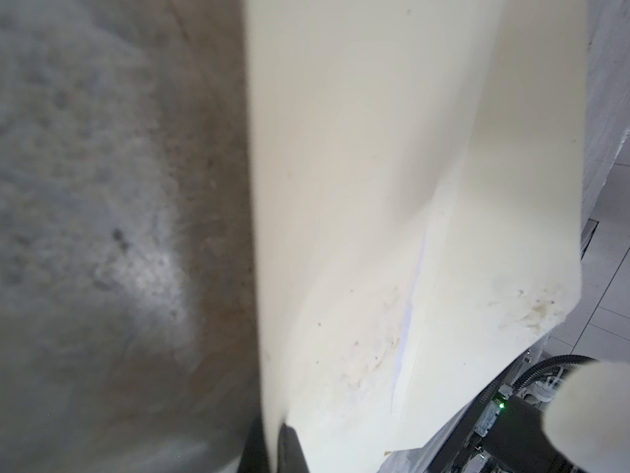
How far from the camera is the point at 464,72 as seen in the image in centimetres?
9.8

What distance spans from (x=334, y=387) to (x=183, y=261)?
0.080m

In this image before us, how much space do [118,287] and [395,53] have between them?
0.231 ft

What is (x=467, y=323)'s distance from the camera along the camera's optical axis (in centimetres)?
16.5

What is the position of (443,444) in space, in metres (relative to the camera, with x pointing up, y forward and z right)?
(-0.186, 0.334, 0.119)

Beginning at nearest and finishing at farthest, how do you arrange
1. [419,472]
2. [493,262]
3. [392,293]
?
[392,293]
[493,262]
[419,472]

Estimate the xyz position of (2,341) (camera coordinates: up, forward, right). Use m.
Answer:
(-0.014, 0.040, -0.044)

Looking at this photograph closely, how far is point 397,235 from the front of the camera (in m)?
0.106

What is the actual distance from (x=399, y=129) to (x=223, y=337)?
0.062 meters

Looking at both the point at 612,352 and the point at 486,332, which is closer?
the point at 486,332

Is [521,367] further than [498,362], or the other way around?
[521,367]

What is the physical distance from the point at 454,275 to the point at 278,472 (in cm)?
10.9

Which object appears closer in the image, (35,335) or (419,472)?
(35,335)

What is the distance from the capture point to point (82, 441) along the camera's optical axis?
2.13 inches

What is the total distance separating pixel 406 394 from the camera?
18.4 centimetres

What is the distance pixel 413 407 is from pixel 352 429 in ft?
0.201

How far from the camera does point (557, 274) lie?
0.490 ft

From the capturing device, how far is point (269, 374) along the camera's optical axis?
0.087 m

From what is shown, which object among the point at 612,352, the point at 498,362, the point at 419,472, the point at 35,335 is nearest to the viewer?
the point at 35,335

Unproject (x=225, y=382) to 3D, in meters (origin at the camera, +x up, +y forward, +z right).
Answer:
(-0.033, 0.076, -0.022)

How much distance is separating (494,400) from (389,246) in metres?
0.331

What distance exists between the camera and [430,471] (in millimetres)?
333

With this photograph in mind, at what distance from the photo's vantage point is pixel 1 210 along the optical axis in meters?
0.036
